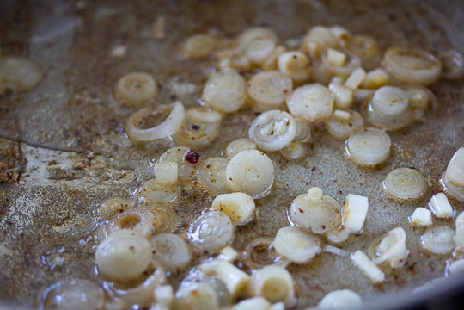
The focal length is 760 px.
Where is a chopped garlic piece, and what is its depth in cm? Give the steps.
Position in the image: (368, 266)
Edges: (354, 252), (382, 281)
Apparent size = √((382 − 354)² + (281 − 252)²) = 40 px
Actual size ≈ 1.1 cm
Depth = focal length × actual size ÷ apparent size = 760 × 1.1 ÷ 40 = 20.9 cm
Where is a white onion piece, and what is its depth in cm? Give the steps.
Position in the image: (158, 129)
Edges: (125, 132), (185, 113)
Apparent size = √((185 − 125)² + (132 − 113)²) = 63 px
Actual size ≈ 1.9 cm
Depth = focal length × actual size ÷ apparent size = 760 × 1.9 ÷ 63 = 22.9 cm
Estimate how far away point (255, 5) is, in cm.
29.5
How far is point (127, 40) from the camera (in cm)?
28.2
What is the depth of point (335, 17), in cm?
28.6
